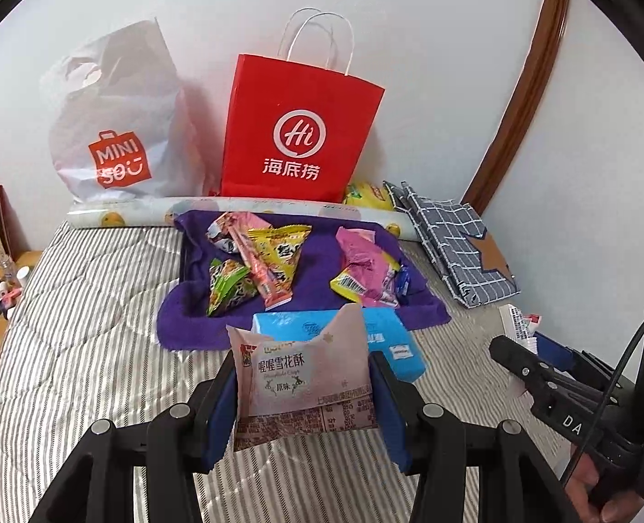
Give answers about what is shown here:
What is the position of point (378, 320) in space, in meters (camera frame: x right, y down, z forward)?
(0.058, 0.059, 0.275)

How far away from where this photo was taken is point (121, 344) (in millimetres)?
222

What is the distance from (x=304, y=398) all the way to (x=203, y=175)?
43.8 cm

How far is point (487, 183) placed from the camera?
69.0 cm

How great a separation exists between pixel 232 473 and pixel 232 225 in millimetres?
279

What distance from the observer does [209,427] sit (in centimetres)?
6.3

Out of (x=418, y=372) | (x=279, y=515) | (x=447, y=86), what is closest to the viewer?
(x=279, y=515)

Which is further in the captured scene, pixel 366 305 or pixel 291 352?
pixel 366 305

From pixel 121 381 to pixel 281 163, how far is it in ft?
1.28

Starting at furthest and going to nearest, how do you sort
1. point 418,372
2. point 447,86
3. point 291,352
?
point 447,86
point 418,372
point 291,352

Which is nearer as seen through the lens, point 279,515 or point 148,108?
point 279,515

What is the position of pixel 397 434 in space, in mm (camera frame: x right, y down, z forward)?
(23, 49, 68)

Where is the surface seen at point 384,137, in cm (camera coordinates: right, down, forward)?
(14.2, -27.9, 57.4)

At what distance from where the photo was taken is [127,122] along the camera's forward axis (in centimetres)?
27.2

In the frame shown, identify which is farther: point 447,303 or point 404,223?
point 404,223

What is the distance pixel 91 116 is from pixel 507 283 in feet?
2.65

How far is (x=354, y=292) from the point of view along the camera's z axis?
13.79 inches

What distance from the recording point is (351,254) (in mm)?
357

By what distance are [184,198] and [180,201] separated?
0.01m

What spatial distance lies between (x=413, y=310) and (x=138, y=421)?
33.1 cm

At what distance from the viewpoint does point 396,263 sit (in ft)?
1.24

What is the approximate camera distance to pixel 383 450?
220mm

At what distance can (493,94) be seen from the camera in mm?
530
